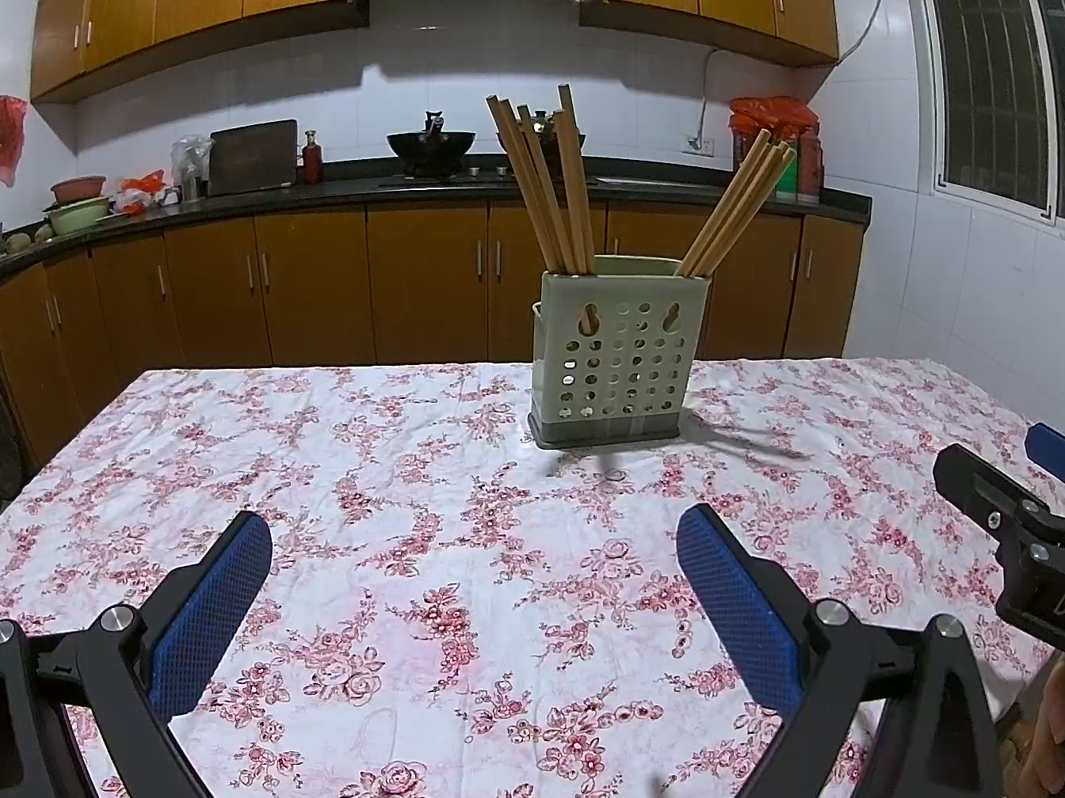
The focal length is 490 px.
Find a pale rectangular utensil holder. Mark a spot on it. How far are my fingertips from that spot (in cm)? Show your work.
Where the fingertips would meet: at (473, 499), depth ≈ 13.1 cm
Pale rectangular utensil holder: at (615, 334), depth ≈ 35.8 cm
Forward = object depth - fingertip depth = 35.8 - 13.1 = 22.7 cm
Right of the fingertips ≈ 10.6 cm
Down from the fingertips ≈ -6.3 cm
Total distance = √(forward² + right² + down²) = √(22.7² + 10.6² + (-6.3)²) = 25.8 cm
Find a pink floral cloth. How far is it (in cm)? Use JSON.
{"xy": [478, 663], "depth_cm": 21.5}
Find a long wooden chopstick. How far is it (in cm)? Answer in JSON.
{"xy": [500, 109], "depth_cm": 26.9}
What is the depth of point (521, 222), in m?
1.488
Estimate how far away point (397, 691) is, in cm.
19.7
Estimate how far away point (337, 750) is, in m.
0.163
